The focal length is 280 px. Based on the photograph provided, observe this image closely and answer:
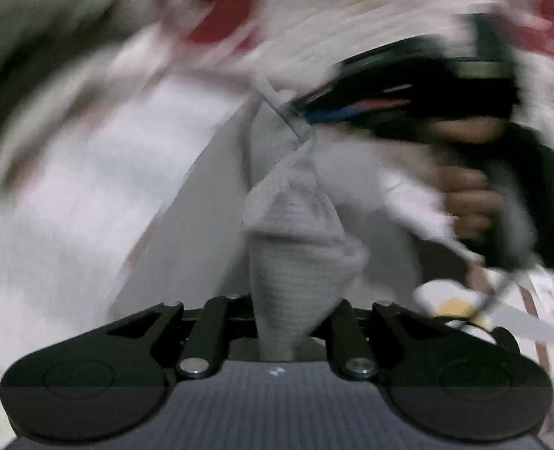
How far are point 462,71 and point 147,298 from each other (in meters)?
0.270

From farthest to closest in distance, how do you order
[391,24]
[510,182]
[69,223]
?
[391,24]
[69,223]
[510,182]

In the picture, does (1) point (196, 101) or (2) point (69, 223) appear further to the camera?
(1) point (196, 101)

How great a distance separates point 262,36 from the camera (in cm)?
39.8

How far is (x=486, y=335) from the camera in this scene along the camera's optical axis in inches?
11.32

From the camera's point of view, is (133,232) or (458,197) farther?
(133,232)

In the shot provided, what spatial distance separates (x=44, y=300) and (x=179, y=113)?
30.7 cm

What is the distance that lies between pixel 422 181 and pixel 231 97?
0.399 m

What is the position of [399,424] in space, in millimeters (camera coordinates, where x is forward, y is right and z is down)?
(43, 25, 40)

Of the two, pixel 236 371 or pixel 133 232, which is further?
pixel 133 232

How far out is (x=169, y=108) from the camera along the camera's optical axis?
364mm

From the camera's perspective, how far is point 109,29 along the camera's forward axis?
263 mm

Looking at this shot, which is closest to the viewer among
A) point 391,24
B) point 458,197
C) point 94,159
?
point 458,197

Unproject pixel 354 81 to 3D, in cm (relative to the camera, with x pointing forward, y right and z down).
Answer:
(17.0, 5.3, -9.7)

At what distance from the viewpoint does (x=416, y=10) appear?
1.018ft

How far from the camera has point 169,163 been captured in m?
0.292

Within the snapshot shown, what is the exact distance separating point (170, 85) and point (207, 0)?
168 mm

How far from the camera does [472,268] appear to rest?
15.13 inches

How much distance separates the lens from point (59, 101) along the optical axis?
227 mm

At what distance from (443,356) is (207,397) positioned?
0.193ft

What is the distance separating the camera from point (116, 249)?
0.672ft

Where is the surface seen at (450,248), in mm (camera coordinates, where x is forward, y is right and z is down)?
(393, 279, 40)

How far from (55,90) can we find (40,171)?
9.4 centimetres
